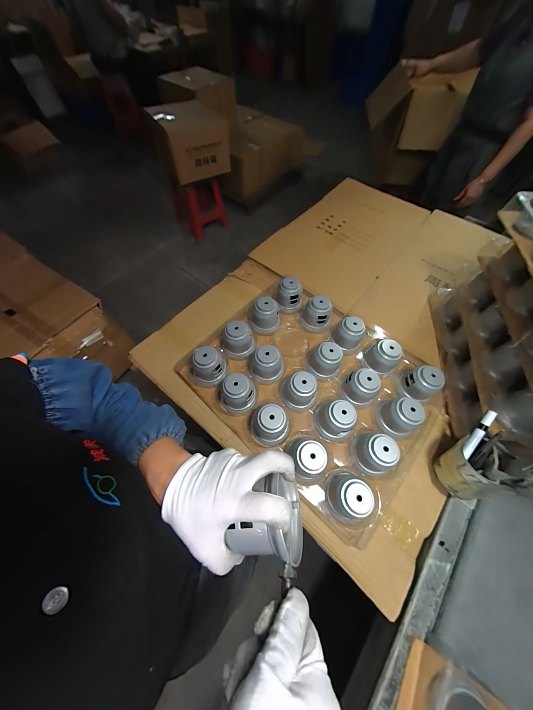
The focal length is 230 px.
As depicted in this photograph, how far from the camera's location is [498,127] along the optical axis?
1.024 m

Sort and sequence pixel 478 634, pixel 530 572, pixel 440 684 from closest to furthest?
pixel 440 684, pixel 478 634, pixel 530 572

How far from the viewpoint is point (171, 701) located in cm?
83.3

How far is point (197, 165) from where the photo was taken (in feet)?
4.911

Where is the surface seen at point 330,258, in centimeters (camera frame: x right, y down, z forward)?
(26.5, -40.2, 94.3)

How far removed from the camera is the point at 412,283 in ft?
2.510

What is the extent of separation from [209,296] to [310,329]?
35.0cm

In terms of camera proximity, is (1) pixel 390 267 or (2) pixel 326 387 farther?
(1) pixel 390 267

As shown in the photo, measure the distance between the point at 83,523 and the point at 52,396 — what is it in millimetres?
143

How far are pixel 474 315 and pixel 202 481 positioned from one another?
2.324 ft

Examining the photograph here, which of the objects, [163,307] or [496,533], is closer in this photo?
[496,533]

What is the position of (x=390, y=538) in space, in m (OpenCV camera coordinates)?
(0.247, 0.365, 0.450)

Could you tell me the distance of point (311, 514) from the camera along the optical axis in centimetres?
46.5

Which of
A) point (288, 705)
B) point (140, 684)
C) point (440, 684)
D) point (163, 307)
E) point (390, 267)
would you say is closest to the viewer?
point (288, 705)

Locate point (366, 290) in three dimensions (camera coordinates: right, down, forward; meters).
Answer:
(0.353, -0.229, 0.802)

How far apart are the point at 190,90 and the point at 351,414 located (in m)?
2.335

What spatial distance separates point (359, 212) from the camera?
0.919m

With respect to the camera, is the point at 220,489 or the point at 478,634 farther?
the point at 478,634

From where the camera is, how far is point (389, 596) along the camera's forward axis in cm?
40.2

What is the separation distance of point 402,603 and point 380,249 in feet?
3.151

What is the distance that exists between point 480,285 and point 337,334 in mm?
376

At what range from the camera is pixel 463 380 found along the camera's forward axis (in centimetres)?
57.4

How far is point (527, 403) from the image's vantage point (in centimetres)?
42.5
